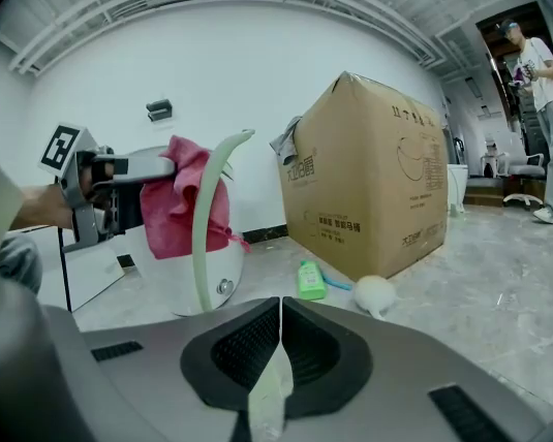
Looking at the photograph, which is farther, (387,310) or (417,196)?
(417,196)

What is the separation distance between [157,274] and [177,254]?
0.280 metres

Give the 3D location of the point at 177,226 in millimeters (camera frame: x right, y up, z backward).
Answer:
(-127, -7, -182)

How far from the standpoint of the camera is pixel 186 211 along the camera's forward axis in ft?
0.582

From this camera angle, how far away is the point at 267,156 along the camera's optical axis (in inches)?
42.43

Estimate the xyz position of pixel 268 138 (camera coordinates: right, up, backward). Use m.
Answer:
(-0.063, 0.597, -1.061)

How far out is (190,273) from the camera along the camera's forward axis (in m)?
0.383

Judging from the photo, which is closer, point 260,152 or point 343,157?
point 343,157

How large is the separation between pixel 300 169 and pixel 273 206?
463mm

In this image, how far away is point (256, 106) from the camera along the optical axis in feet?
3.305

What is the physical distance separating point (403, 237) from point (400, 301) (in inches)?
7.68

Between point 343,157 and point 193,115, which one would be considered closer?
point 343,157

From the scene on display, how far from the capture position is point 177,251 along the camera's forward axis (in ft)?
0.598

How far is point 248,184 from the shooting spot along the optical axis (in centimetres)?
107.5

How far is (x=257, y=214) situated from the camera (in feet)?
3.681

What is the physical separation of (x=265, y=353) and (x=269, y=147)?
46.00 inches

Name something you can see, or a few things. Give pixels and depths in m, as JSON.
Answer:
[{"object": "cloth", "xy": [175, 212], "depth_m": 0.177}]

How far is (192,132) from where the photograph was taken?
3.063ft
